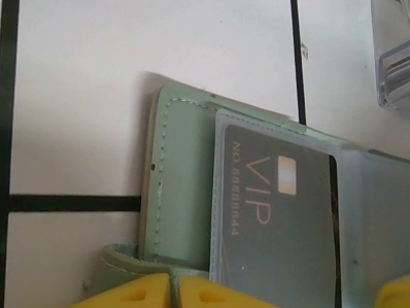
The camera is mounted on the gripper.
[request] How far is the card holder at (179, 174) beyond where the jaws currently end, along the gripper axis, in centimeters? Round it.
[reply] 2 centimeters
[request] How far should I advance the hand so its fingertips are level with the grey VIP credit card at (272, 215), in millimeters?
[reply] 26 millimeters
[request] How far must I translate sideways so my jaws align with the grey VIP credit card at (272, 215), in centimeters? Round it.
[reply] right by 3 centimeters
